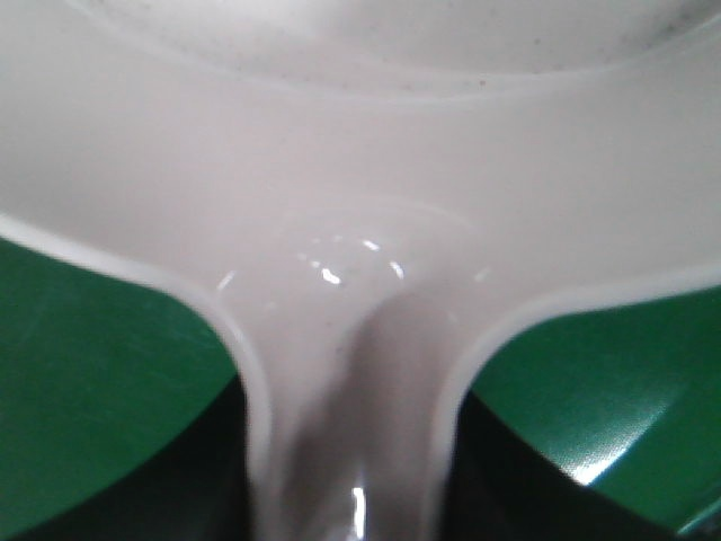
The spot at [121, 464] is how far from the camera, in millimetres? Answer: 201 mm
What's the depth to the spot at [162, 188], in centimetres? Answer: 11.2 cm
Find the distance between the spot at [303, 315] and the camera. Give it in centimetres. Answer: 10.9 cm
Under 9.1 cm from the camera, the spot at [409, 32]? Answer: no
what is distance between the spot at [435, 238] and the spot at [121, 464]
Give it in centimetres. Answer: 15.3 cm
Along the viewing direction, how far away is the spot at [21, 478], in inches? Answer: 8.2 in
